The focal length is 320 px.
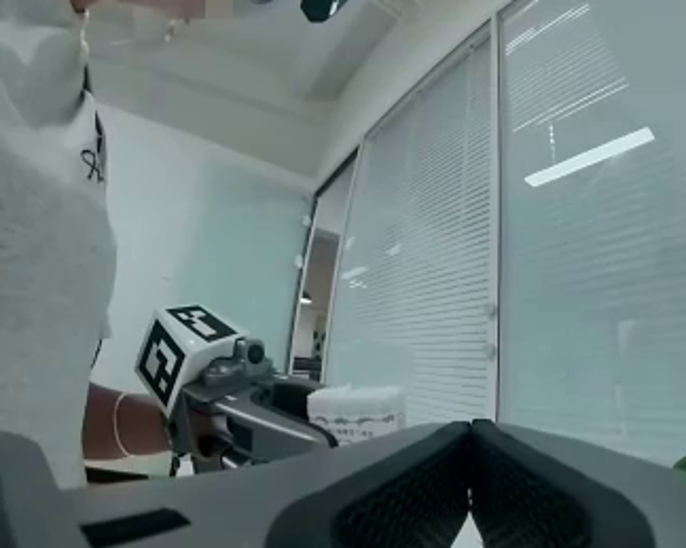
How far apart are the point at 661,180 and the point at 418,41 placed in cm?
163.5

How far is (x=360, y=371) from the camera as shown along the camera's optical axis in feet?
4.012

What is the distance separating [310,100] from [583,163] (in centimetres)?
277.5

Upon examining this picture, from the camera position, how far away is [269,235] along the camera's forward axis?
2464 millimetres

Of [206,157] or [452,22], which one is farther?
[206,157]

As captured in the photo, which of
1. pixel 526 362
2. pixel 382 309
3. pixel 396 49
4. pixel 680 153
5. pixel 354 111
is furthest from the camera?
pixel 354 111

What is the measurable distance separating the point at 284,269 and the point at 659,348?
232.3 centimetres

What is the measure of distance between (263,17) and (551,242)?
2741 mm

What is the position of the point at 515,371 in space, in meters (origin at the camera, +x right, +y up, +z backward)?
(0.343, -0.210, -0.582)

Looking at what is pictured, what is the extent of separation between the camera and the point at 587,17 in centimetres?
54.0

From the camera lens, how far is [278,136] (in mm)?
2633

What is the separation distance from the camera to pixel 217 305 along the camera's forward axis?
225.5 centimetres

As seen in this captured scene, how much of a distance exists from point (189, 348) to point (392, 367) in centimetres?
85.5

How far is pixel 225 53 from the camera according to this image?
2.543 metres

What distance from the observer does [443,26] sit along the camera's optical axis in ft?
4.222

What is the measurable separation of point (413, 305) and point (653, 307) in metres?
0.696

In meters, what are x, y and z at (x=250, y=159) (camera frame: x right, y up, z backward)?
(-0.729, 0.845, -2.503)

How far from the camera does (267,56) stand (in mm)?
2540

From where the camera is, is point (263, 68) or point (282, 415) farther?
point (263, 68)

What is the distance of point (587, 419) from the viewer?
16.29 inches

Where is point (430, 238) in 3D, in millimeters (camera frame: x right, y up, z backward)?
(270, 114, -987)

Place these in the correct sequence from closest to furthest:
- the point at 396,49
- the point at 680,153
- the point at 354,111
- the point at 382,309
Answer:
the point at 680,153, the point at 382,309, the point at 396,49, the point at 354,111

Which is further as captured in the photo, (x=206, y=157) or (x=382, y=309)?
(x=206, y=157)
